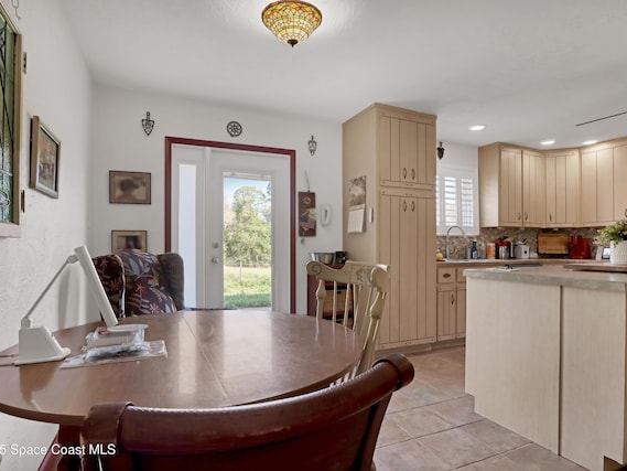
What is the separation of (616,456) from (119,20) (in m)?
3.51

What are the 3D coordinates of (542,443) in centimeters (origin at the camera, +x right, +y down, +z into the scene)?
(128, 116, 197)

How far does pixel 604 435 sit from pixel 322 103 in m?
3.10

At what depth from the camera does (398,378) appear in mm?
470

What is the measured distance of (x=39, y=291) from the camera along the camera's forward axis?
1.62 metres

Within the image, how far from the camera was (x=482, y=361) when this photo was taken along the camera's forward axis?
91.9 inches

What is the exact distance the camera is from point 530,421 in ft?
6.67

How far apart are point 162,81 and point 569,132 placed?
4457mm

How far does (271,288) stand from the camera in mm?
3669

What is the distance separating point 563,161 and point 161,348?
5637 mm

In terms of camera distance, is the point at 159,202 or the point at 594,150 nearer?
the point at 159,202

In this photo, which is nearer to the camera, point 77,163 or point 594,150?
point 77,163

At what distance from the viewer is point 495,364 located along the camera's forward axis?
224 cm

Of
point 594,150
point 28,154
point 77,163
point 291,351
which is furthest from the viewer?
point 594,150

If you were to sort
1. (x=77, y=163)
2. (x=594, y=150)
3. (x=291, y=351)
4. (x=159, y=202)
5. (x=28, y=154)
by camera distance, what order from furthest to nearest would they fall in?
(x=594, y=150)
(x=159, y=202)
(x=77, y=163)
(x=28, y=154)
(x=291, y=351)

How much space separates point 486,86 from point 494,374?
7.56 ft

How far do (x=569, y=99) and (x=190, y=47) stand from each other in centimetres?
329

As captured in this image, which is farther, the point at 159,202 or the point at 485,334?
the point at 159,202

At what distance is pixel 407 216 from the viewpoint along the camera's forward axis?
3.62 meters

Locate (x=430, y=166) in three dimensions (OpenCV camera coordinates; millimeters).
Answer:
(1241, -736, 3760)

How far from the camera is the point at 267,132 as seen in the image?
3.63 m

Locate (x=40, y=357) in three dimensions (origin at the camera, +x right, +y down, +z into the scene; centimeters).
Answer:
(-75, 34, 99)

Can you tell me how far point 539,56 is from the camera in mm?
2516
